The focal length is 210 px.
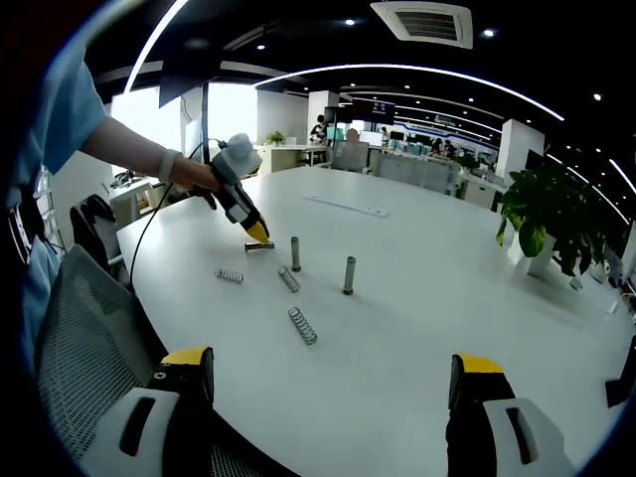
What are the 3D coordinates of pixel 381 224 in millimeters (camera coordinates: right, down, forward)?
(140, -77, 537)

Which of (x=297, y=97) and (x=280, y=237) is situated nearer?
(x=280, y=237)

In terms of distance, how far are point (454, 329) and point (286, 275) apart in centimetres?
26.7

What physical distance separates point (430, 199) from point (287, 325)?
82.8 cm

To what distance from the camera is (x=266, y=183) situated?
880mm

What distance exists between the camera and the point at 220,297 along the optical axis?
0.280 meters

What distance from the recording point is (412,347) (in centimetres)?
22.6

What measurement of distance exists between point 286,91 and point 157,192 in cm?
410.4

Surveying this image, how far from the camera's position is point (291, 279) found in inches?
12.51

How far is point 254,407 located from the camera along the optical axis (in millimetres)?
154

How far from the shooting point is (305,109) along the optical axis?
4.944 m

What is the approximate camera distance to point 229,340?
0.720ft

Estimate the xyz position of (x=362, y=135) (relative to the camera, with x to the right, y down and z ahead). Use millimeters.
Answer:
(495, -1695, 2659)

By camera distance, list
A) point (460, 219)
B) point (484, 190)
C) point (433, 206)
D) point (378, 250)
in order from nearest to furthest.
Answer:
point (378, 250), point (460, 219), point (433, 206), point (484, 190)

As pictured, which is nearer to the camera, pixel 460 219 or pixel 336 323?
pixel 336 323

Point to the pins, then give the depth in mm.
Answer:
(295, 254), 332 mm

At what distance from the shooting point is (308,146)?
11.936 ft

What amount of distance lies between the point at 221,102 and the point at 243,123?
0.796 meters
